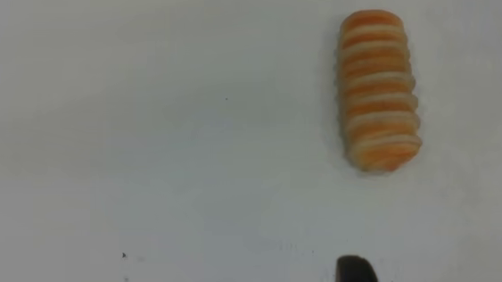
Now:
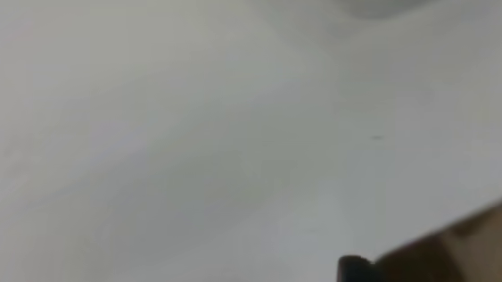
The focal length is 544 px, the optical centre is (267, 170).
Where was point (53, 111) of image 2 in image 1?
[165, 234]
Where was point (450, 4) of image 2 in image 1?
out of view
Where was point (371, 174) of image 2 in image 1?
out of view
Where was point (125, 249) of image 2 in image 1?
out of view
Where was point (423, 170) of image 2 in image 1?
out of view
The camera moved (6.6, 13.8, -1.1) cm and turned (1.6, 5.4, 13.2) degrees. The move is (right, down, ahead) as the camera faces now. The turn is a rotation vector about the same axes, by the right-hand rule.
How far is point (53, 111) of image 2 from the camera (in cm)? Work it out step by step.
Match in image 1: (165, 234)
Lens distortion: small
With the camera's turn undone = (165, 234) rotated by (-1.6, -5.4, -13.2) degrees = (130, 279)
Disparity in y = 279 - 111 = 168 px
Pixels from centre = 279 - 170 = 109 px
Depth = (focal length * move down - pixels from centre * move ahead) / disparity = (544 * 13.8 - 109 * (-1.1)) / 168 = (7507.2 - (-119.9)) / 168 = 7627.1 / 168 = 45.4 cm
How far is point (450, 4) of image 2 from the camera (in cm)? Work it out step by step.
Match in image 1: out of view, so can't triangulate
Depth by eye ~ 49.5 cm
